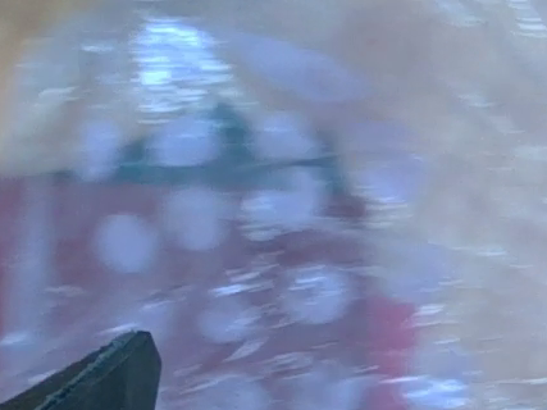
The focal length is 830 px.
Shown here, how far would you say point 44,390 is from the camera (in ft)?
0.390

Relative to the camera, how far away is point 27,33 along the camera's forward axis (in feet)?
1.409

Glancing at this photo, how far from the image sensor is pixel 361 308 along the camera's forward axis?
1.117ft

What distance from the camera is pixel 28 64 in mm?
427

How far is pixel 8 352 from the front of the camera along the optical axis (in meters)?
0.368

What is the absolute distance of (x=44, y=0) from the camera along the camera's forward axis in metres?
0.430
